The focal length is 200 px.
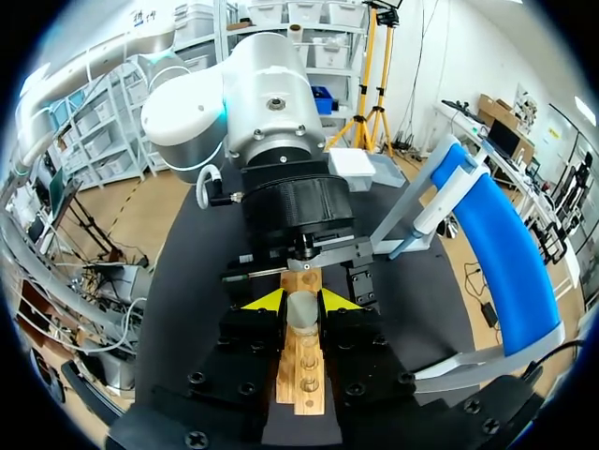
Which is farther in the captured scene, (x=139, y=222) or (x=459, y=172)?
(x=139, y=222)

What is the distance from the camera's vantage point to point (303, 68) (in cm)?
17.5

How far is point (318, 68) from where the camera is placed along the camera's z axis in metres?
1.271

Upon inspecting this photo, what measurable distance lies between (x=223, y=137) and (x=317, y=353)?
0.304 m

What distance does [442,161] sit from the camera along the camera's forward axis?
21.6cm

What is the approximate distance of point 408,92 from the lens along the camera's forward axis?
1775mm

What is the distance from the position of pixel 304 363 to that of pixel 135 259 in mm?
1734

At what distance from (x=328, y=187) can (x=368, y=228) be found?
372mm

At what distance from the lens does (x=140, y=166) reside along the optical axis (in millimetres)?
1832

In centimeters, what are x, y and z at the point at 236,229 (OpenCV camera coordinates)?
(-15.5, 2.4, 43.9)

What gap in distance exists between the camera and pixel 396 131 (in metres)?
2.197

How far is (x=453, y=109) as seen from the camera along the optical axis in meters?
1.381

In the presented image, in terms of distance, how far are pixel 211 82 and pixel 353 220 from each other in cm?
20.3

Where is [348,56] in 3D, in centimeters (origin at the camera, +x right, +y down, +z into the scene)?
(46.2, -164.9, 147.4)

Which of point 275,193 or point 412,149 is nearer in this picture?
point 275,193

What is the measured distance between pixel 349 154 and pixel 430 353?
52.8 cm

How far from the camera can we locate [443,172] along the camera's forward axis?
0.712 feet

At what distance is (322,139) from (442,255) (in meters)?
0.409

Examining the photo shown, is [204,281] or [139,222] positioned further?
[139,222]

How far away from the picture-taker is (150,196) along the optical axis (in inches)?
66.12

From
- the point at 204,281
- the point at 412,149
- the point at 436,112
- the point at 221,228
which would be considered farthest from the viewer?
the point at 412,149

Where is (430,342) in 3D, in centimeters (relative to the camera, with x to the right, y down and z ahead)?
(23.7, 23.0, 25.5)

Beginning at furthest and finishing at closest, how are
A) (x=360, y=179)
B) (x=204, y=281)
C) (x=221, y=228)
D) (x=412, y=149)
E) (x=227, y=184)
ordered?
(x=412, y=149) → (x=227, y=184) → (x=360, y=179) → (x=221, y=228) → (x=204, y=281)
